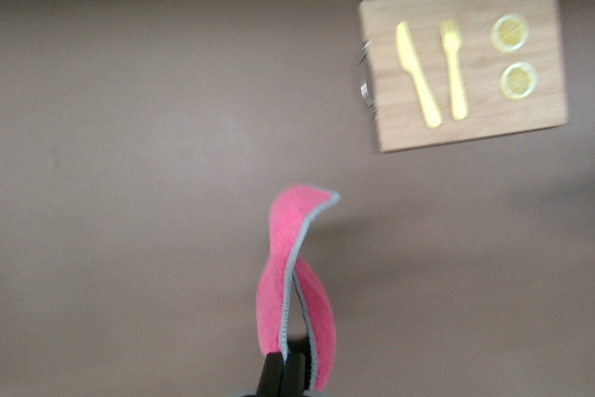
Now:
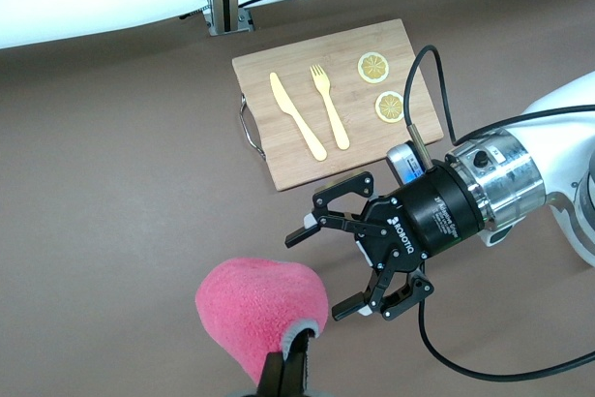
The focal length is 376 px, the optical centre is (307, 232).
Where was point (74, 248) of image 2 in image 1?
[175, 175]
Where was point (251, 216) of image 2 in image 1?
[350, 173]
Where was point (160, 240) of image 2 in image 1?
[258, 182]
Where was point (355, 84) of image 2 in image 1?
[485, 50]
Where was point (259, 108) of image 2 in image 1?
[380, 61]
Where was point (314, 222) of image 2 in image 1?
moved
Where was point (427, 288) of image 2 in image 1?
moved
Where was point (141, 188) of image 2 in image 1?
[248, 126]
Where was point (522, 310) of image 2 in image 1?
out of view
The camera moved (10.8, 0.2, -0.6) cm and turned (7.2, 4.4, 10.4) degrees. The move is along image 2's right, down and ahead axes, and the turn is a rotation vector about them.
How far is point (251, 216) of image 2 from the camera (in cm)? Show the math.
Match in image 1: (350, 173)
Lens distortion: small
With the camera's turn undone = (350, 173) rotated by (-7.2, -4.4, -10.4) degrees = (314, 217)
Parallax in x = 314 - 251 = 63 px
Pixels from centre = 314 - 307 = 7 px
Depth = (focal length * move right - pixels from centre * move ahead) / parallax = (376 * 10.8 - 7 * (-0.6)) / 63 = (4060.8 - (-4.2)) / 63 = 4065 / 63 = 64.5 cm
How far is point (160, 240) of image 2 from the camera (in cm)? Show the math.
Match in image 1: (258, 182)
Lens distortion: small
With the camera's turn undone = (258, 182) rotated by (-7.2, -4.4, -10.4) degrees = (225, 241)
Parallax in x = 225 - 160 = 65 px
Pixels from centre = 225 - 307 = -82 px
Depth = (focal length * move right - pixels from centre * move ahead) / parallax = (376 * 10.8 - (-82) * (-0.6)) / 65 = (4060.8 - 49.2) / 65 = 4011.6 / 65 = 61.7 cm
